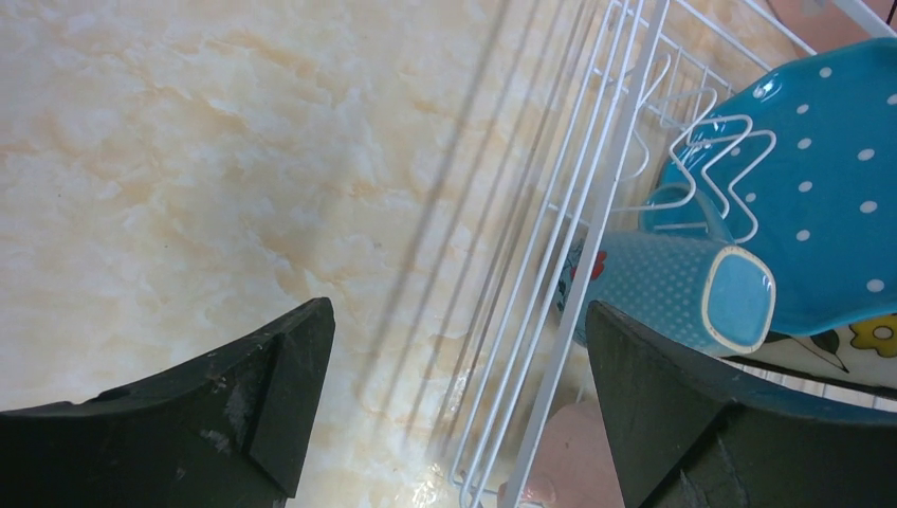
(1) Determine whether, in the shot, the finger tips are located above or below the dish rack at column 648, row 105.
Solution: below
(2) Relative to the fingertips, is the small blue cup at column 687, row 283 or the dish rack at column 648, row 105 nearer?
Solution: the small blue cup
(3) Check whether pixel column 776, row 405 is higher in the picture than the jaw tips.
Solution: no
